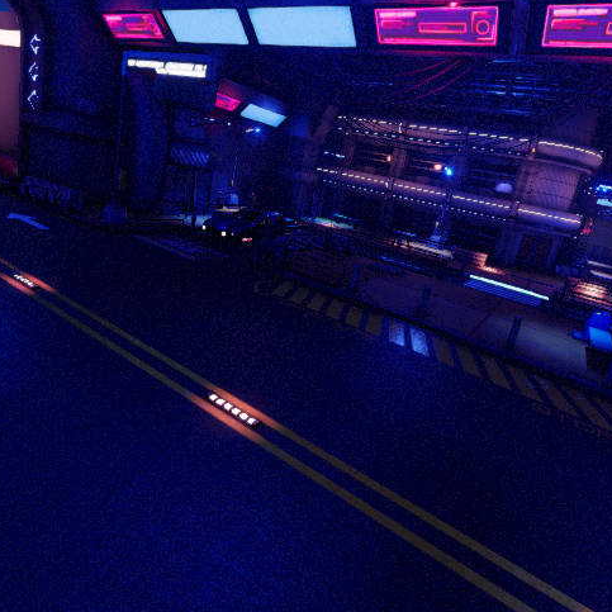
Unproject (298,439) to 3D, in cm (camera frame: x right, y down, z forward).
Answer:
(-9, 215, 695)

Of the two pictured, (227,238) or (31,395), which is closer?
(31,395)

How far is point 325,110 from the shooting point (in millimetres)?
31543

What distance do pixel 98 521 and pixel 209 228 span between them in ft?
52.0

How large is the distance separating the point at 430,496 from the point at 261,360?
14.7 ft

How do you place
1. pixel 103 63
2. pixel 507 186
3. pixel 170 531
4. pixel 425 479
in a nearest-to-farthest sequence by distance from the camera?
pixel 170 531, pixel 425 479, pixel 103 63, pixel 507 186

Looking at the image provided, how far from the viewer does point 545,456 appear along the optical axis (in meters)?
7.62

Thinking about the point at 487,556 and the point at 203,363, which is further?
the point at 203,363

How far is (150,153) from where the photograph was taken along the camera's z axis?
21.4 m

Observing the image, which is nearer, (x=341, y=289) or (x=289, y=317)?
(x=289, y=317)

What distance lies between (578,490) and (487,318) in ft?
29.0

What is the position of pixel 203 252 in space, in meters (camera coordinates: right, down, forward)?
(-4.29, -2.33, 17.39)

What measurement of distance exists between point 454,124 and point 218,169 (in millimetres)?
18493

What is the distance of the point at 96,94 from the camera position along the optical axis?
2094 centimetres

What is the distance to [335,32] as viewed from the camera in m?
13.1

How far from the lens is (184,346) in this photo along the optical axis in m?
9.29

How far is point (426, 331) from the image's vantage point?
13.0 metres

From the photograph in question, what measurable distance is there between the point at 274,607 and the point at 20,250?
44.3 ft

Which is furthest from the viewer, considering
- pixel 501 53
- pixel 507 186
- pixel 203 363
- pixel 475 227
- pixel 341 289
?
pixel 475 227

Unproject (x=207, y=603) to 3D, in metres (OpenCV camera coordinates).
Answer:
(-0.95, 2.90, 4.38)

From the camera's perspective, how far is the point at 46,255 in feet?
44.1

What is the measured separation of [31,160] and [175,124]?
793 centimetres

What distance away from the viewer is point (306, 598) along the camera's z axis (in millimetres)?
4561
